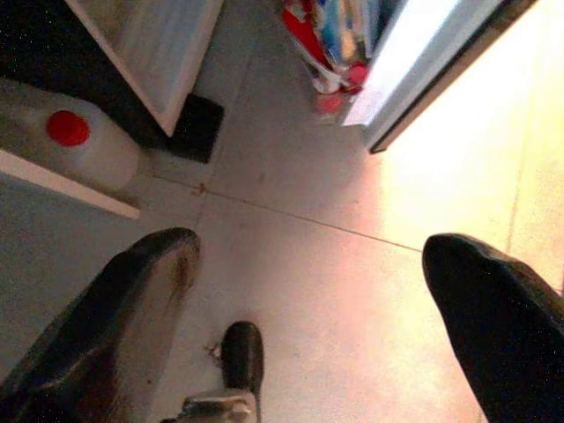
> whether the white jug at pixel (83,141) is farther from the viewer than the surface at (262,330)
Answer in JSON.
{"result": false}
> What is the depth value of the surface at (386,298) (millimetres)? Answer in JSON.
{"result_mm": 648}
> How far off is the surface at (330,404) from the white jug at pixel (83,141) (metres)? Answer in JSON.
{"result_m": 0.575}
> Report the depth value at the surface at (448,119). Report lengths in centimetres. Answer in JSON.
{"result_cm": 69.1}
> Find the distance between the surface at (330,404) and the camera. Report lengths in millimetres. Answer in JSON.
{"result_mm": 626}
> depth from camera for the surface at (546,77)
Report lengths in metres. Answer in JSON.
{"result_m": 0.718}
